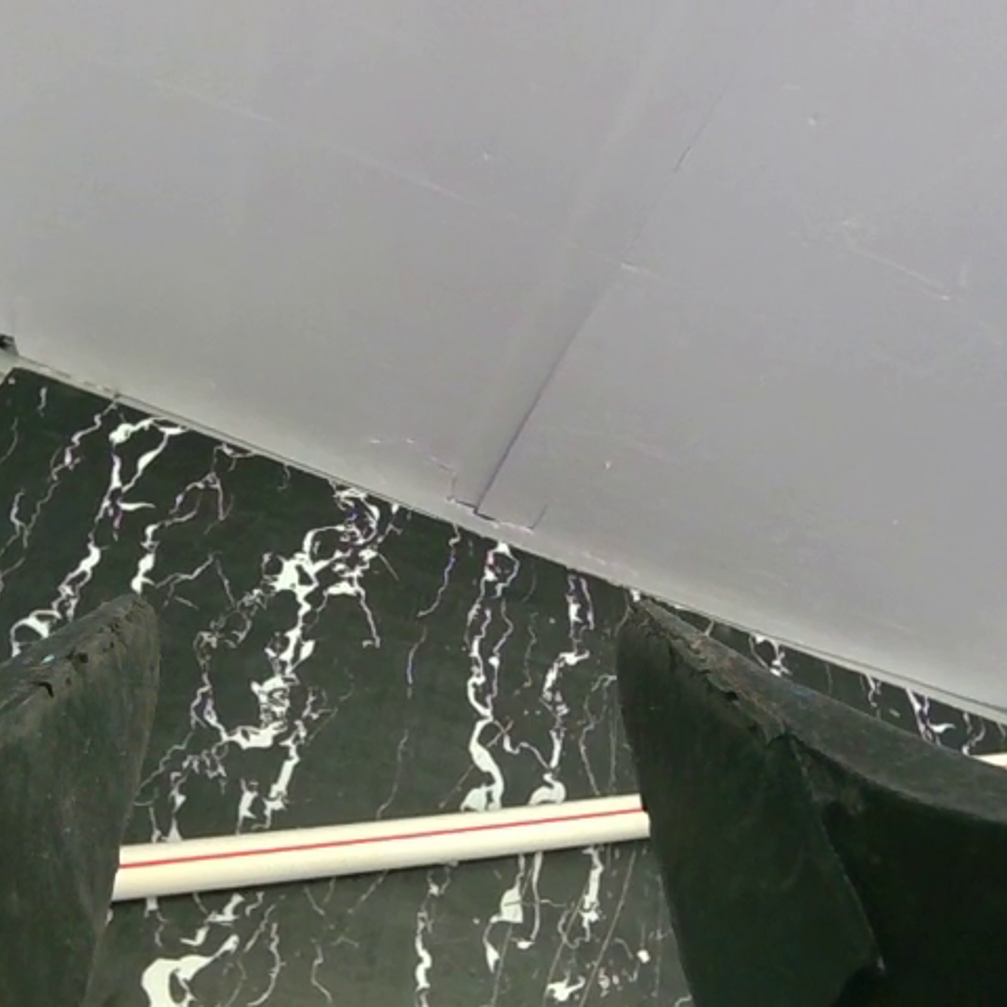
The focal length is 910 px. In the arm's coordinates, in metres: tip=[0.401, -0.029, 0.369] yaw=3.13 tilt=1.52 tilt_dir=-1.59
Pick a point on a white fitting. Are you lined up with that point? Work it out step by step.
White fitting: at (294, 854)
Spot straight below the gripper: (196, 994)
Offset right in the image ≈ 0.040 m
Offset up in the image ≈ 0.063 m
Image right, in the arm's axes = (cos(yaw), sin(yaw)) = (cos(3.13), sin(3.13)) = (-1.000, 0.012)
Image up, in the arm's axes = (-sin(yaw), cos(yaw)) = (-0.012, -1.000)
Move = offset right * image right + offset up * image up = 0.040 * (-1.000, 0.012) + 0.063 * (-0.012, -1.000) = (-0.041, -0.063) m
Target = tip + move = (0.401, -0.029) + (-0.041, -0.063) = (0.360, -0.092) m
Distance to move = sqrt((-0.041)^2 + (-0.063)^2) = 0.075 m
Lined up (within 0.02 m)? 0.075 >= 0.02, so no
